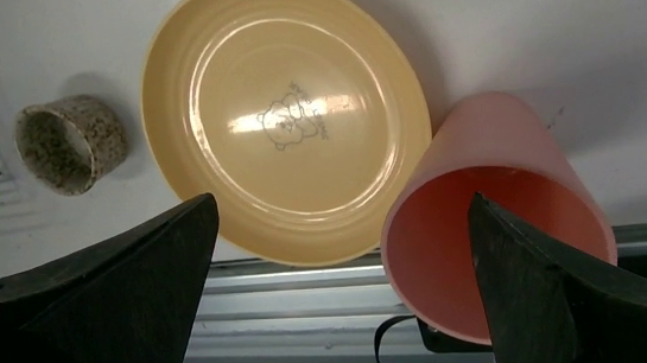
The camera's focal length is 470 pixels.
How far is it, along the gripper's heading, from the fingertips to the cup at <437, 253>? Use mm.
about 24 mm
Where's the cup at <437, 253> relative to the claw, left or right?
right
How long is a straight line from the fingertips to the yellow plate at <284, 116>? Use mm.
about 183 mm
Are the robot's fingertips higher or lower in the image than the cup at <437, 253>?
higher
